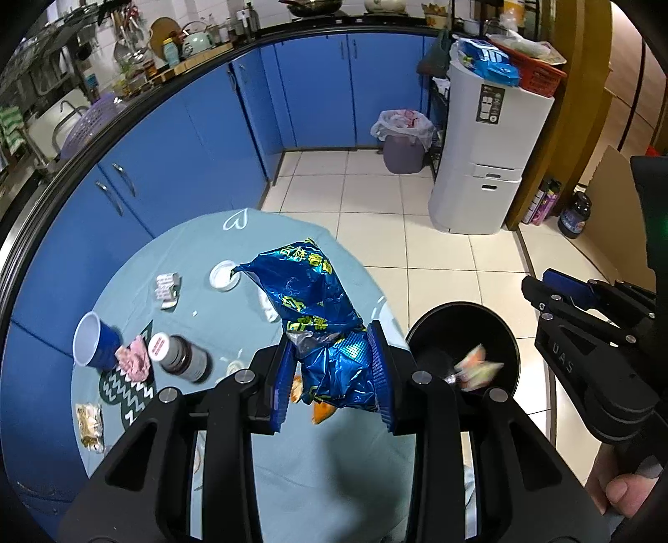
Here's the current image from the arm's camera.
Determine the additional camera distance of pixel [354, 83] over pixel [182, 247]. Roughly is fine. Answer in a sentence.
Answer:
Pixel [354, 83] sits deeper in the scene than pixel [182, 247], by 0.74 m.
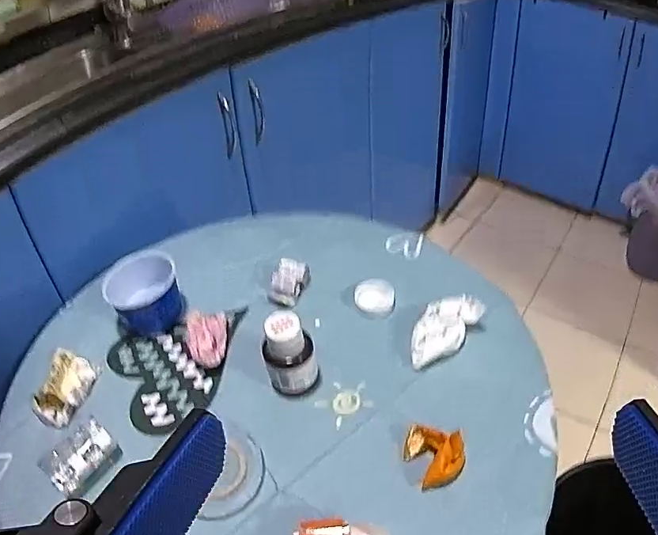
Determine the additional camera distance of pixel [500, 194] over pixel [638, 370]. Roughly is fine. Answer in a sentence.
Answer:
Pixel [500, 194] sits deeper in the scene than pixel [638, 370], by 0.67 m.
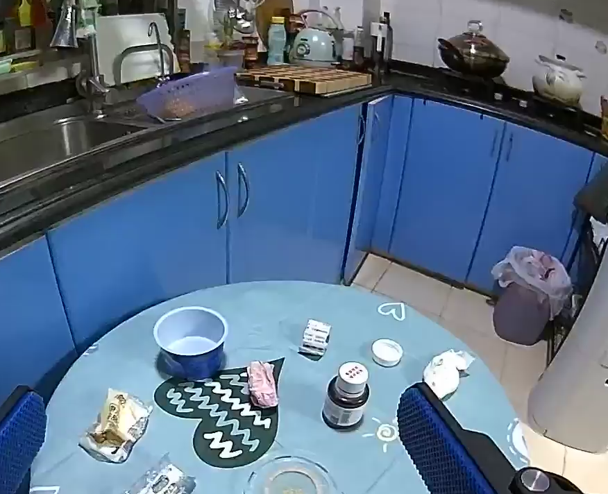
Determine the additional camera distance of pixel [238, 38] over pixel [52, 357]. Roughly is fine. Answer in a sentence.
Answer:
Pixel [238, 38] sits deeper in the scene than pixel [52, 357], by 0.90 m.
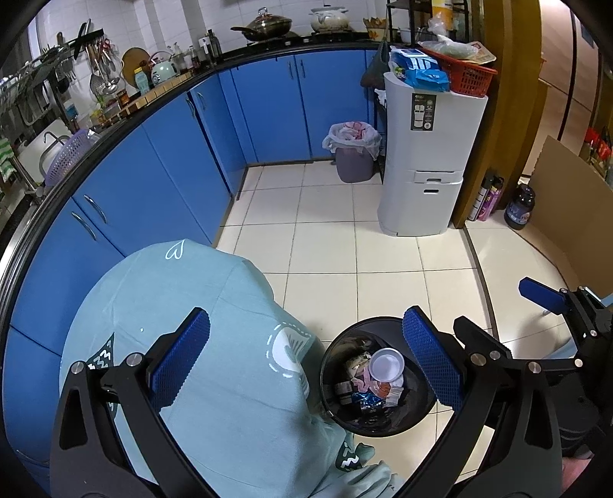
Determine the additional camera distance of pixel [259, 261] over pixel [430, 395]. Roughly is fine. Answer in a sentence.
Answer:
Pixel [259, 261] sits deeper in the scene than pixel [430, 395], by 0.76 m.
